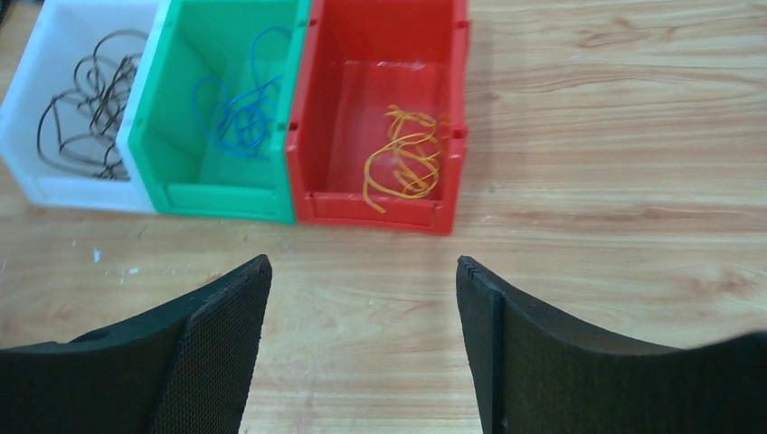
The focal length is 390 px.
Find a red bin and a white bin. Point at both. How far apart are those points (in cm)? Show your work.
Red bin: at (376, 130), depth ≈ 34.9 cm
White bin: at (72, 172), depth ≈ 34.7 cm
Offset across the image ≈ 27.7 cm
Depth offset = 34.9 - 34.7 = 0.2 cm
Distance = sqrt(offset across the image^2 + depth offset^2) = sqrt(27.7^2 + 0.2^2) = 27.7 cm
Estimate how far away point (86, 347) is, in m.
0.06
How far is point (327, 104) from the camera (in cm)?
32.6
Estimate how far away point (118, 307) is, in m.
0.33
